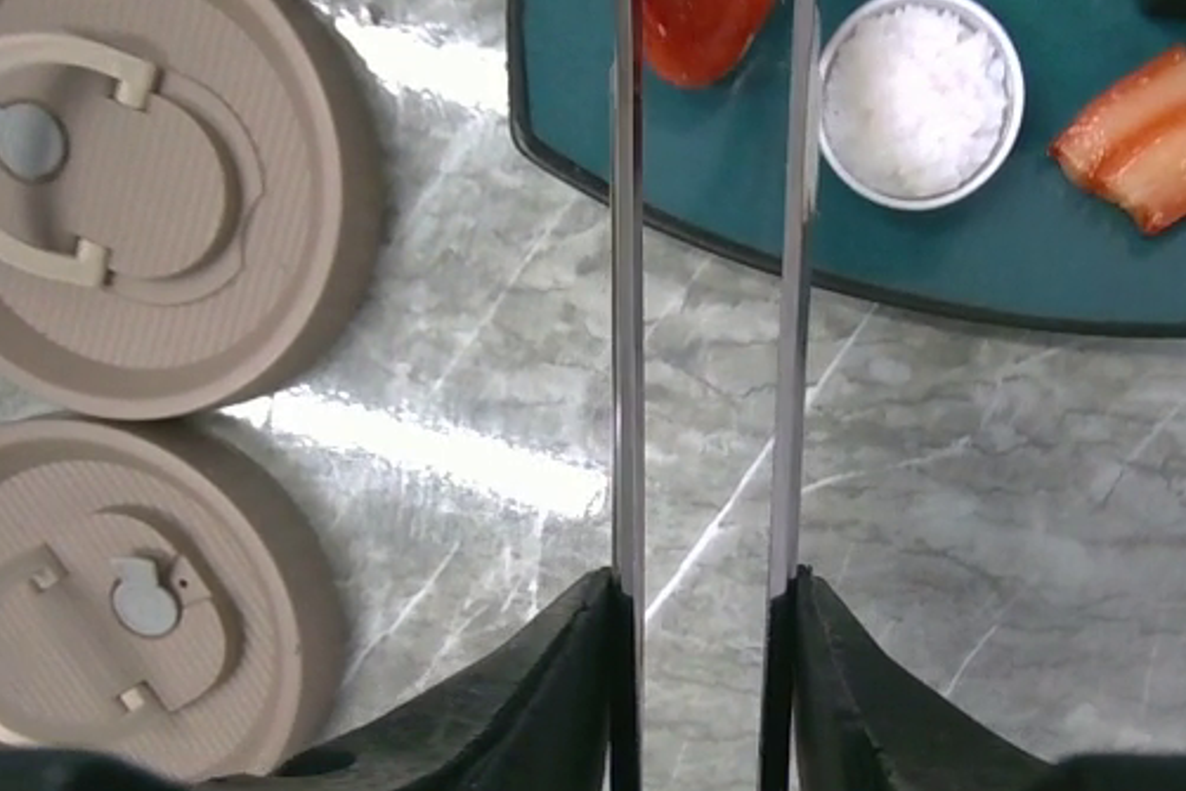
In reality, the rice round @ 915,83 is 37 millimeters wide.
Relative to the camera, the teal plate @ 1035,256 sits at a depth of 205 millimeters.
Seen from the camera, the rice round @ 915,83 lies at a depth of 184 millimeters.
